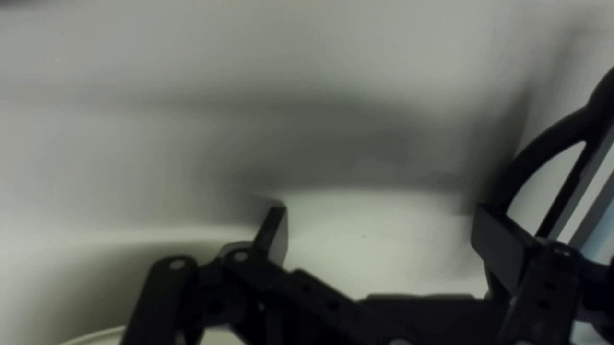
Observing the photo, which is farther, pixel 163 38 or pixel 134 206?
pixel 134 206

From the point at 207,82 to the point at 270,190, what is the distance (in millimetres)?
51

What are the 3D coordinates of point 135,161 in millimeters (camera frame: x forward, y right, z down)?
(135, -66, -5)

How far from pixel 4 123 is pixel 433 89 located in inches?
6.16

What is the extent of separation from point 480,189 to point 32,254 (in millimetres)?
202

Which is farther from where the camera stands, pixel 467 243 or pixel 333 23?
pixel 467 243

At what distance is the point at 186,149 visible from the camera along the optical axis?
13.6 cm

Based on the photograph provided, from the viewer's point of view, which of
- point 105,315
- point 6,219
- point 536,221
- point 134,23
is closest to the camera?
point 134,23

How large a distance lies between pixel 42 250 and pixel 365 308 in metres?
0.139

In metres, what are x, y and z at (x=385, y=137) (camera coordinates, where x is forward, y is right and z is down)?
(0.149, 0.033, -0.016)

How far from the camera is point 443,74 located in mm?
139

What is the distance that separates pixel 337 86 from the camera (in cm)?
13.4

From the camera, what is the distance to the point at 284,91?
5.18 inches

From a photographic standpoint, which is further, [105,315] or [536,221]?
[536,221]

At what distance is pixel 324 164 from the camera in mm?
150

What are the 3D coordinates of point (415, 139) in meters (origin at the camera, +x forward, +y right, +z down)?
(0.152, 0.046, -0.015)

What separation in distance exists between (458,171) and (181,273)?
0.127m

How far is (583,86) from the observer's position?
15.4 centimetres

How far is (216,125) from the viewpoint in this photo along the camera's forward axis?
13.4 cm

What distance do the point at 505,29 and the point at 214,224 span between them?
0.465ft

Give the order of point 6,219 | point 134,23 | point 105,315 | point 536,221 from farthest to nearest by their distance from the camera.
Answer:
point 536,221 → point 105,315 → point 6,219 → point 134,23

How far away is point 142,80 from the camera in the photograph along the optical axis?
0.398ft

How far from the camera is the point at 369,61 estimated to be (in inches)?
5.19
